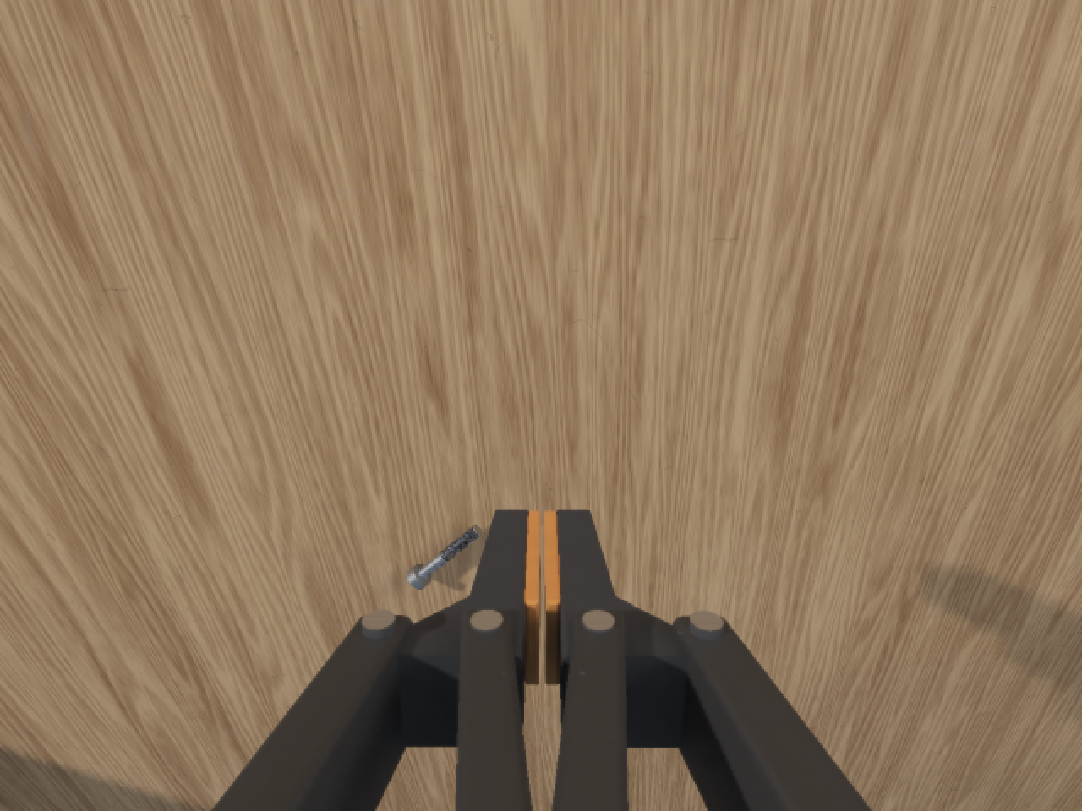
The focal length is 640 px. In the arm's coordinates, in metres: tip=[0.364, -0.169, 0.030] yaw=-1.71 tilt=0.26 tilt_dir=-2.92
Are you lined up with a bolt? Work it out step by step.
Bolt: pixel (448, 553)
Going straight down, the gripper lands at: (515, 337)
Error right in the picture: about -0.029 m
Error up in the picture: about -0.089 m
Picture right, in the arm's axes = (cos(yaw), sin(yaw)) = (cos(-1.71), sin(-1.71)) = (-0.139, -0.990)
Picture up, in the arm's axes = (-sin(yaw), cos(yaw)) = (0.990, -0.139)
Move = error right * picture right + error up * picture up = -0.029 * (-0.139, -0.990) + (-0.089) * (0.990, -0.139) = (-0.084, 0.041) m
Target = tip + move = (0.364, -0.169) + (-0.084, 0.041) = (0.280, -0.128) m
Distance to move = sqrt((-0.084)^2 + 0.041^2) = 0.093 m
Lined up (within 0.02 m)? 0.093 >= 0.02, so no
